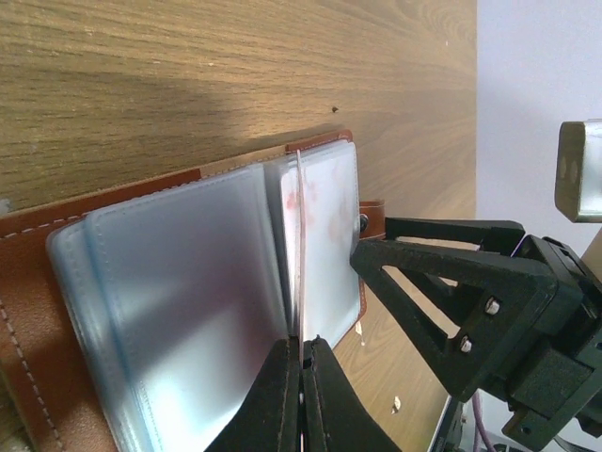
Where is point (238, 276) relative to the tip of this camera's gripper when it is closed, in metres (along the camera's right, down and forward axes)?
(-0.020, -0.020, 0.019)

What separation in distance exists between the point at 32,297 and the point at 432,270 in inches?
5.45

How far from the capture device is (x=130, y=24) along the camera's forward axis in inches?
3.65

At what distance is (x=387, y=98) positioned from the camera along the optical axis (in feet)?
0.760

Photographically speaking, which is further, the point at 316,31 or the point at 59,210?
the point at 316,31

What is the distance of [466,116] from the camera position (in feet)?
1.410

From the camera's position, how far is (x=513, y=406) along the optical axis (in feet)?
0.491

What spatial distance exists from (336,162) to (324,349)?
9.3 centimetres

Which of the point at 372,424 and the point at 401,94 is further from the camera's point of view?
the point at 401,94

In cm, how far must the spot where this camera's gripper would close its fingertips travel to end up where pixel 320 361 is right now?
1.9

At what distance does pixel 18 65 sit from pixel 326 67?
0.127 meters

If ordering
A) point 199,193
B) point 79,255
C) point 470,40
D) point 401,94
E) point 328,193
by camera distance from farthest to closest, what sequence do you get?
1. point 470,40
2. point 401,94
3. point 328,193
4. point 199,193
5. point 79,255

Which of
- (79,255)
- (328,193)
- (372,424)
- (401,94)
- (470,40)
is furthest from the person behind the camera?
(470,40)

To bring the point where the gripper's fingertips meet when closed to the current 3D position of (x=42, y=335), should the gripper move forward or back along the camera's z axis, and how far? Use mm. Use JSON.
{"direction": "back", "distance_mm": 17}

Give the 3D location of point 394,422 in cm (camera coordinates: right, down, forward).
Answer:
(7.3, 14.8, 28.2)

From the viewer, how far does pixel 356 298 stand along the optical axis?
7.37 inches

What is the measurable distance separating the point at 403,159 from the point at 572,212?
0.125 m

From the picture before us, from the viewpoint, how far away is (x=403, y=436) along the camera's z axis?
0.302 metres

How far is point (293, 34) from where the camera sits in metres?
0.149

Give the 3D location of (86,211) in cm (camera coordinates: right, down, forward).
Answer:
(-4.9, -0.4, 8.4)

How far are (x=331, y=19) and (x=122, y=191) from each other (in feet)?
0.436

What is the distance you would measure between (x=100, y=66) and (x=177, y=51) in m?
0.024

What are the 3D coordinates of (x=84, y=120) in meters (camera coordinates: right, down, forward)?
(-0.050, -0.026, 0.085)

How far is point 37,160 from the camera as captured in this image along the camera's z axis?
0.078 metres

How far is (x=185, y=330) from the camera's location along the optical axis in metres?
0.099

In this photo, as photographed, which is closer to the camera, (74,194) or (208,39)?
(74,194)

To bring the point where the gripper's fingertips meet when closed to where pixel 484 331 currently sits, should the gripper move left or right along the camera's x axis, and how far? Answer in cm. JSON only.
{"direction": "right", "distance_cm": 7.4}
